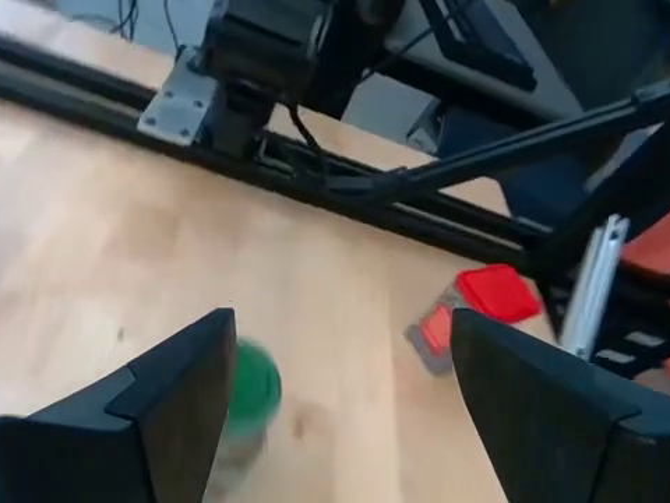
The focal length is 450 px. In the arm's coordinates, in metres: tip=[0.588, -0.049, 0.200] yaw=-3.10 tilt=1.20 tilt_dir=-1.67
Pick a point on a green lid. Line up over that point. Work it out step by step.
Green lid: pixel (254, 404)
Where the gripper would land: below the picture
Gap right in the picture ≈ -0.001 m
Gap up in the picture ≈ 0.024 m
Picture right, in the arm's axes = (cos(yaw), sin(yaw)) = (cos(-3.10), sin(-3.10)) = (-0.999, -0.042)
Picture up, in the arm's axes = (-sin(yaw), cos(yaw)) = (0.042, -0.999)
Move = gap right × picture right + gap up × picture up = -0.001 × (-0.999, -0.042) + 0.024 × (0.042, -0.999) = (0.002, -0.024) m
New position = tip + move = (0.588, -0.049) + (0.002, -0.024) = (0.590, -0.073) m
Length of the move = √(0.002² + (-0.024)²) = 0.024 m
Lined up already (within 0.02 m)? 0.024 ≥ 0.02, so no
